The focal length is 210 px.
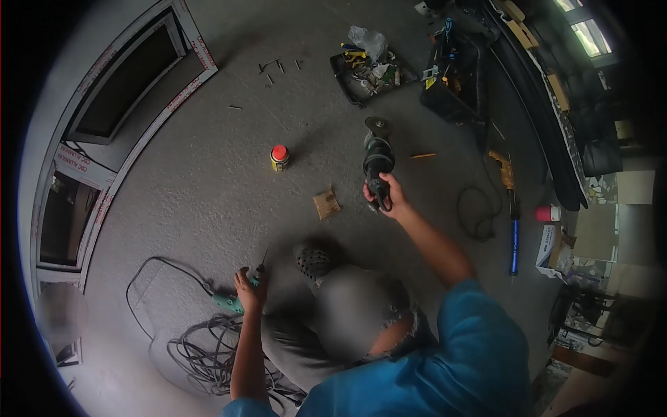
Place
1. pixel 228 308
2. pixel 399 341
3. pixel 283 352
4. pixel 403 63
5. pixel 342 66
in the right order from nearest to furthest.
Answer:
pixel 399 341
pixel 283 352
pixel 228 308
pixel 342 66
pixel 403 63

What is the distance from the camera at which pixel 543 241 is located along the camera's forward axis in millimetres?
1201

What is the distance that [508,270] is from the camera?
1.029 m

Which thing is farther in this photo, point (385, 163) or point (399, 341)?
point (385, 163)

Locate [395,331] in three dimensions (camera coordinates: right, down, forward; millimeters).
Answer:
(66, 154, 242)

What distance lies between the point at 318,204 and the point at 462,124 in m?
0.811

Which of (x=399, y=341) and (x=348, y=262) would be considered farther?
(x=348, y=262)

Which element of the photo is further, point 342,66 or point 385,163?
point 342,66

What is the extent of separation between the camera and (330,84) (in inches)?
27.63

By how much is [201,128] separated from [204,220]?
0.323 metres

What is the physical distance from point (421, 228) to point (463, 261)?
12.1 centimetres

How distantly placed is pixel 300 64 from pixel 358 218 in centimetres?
64.2

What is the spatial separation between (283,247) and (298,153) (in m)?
0.312

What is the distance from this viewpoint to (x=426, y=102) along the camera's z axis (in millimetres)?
775

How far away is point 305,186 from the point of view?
683mm

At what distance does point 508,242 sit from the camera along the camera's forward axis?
993 millimetres

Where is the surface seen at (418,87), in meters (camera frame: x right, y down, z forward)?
(0.339, -0.581, 0.814)

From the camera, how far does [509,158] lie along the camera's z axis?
3.240ft

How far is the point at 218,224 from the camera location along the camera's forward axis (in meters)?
0.609

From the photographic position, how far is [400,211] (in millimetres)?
512

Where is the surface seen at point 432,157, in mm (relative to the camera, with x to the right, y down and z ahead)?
(370, -236, 823)

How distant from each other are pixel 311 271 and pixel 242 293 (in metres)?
0.221

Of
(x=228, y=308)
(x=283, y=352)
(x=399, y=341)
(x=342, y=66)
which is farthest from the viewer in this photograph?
(x=342, y=66)
